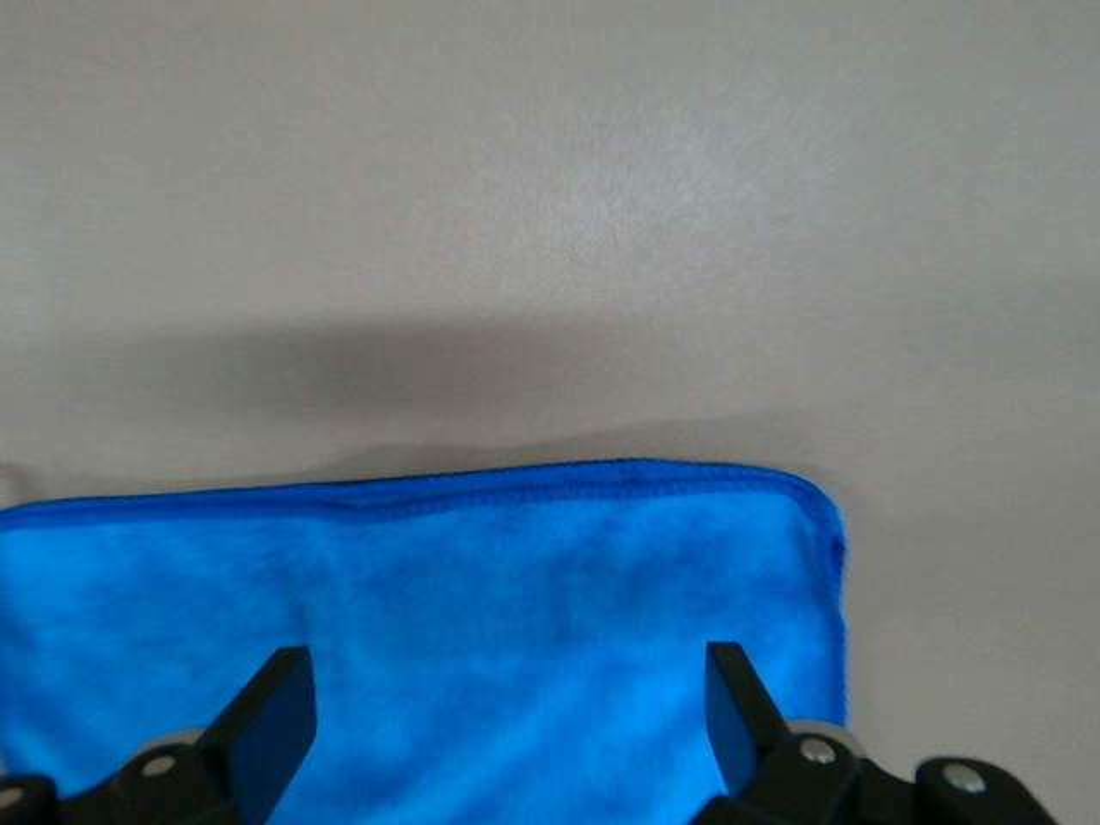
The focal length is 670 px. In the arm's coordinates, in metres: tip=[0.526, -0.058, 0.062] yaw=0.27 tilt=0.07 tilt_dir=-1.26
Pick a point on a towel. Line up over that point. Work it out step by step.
Towel: at (506, 626)
Spot straight below the gripper: (519, 561)
Offset right in the picture ~ -0.006 m
Offset up in the picture ~ -0.024 m
Picture right, in the arm's axes = (cos(yaw), sin(yaw)) = (cos(0.27), sin(0.27)) = (0.964, 0.267)
Picture up, in the arm's axes = (-sin(yaw), cos(yaw)) = (-0.267, 0.964)
Move = offset right * picture right + offset up * picture up = -0.006 * (0.964, 0.267) + (-0.024) * (-0.267, 0.964) = (0.001, -0.025) m
Target = tip + move = (0.526, -0.058) + (0.001, -0.025) = (0.527, -0.083) m
Distance to move = sqrt(0.001**2 + (-0.025)**2) = 0.025 m
Lined up before the move (within 0.02 m)? 0.025 >= 0.02, so no
